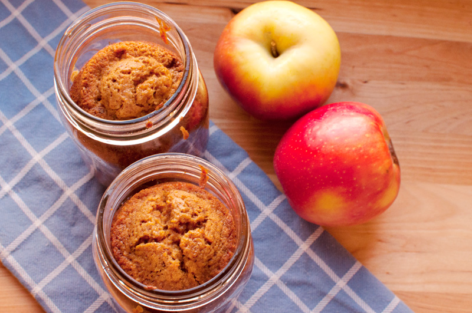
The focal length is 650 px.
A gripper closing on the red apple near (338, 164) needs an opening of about 0.077 m.
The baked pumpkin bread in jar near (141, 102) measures 0.082 m across.
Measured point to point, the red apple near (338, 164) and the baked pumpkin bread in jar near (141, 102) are 0.130 m apart.
